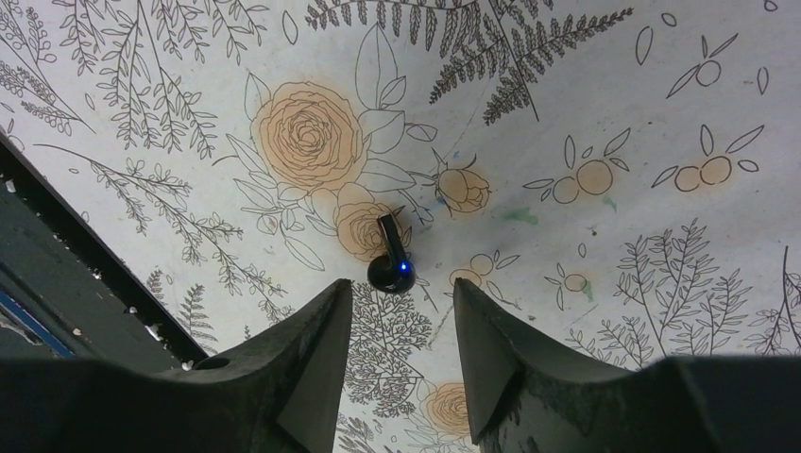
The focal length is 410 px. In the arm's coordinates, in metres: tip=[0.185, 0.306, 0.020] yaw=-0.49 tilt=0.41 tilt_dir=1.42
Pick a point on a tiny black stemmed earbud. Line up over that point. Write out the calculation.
Tiny black stemmed earbud: at (390, 271)
Spot straight below the gripper: (404, 272)
Error right in the picture ~ -0.005 m
Error up in the picture ~ -0.001 m
Picture right, in the arm's axes = (cos(yaw), sin(yaw)) = (cos(-0.49), sin(-0.49)) = (0.882, -0.471)
Picture up, in the arm's axes = (-sin(yaw), cos(yaw)) = (0.471, 0.882)
Move = error right * picture right + error up * picture up = -0.005 * (0.882, -0.471) + (-0.001) * (0.471, 0.882) = (-0.005, 0.001) m
Target = tip + move = (0.185, 0.306) + (-0.005, 0.001) = (0.180, 0.307) m
Length of the move = sqrt((-0.005)**2 + 0.001**2) = 0.005 m
Lined up before moving (within 0.02 m)? 0.005 < 0.02, so yes
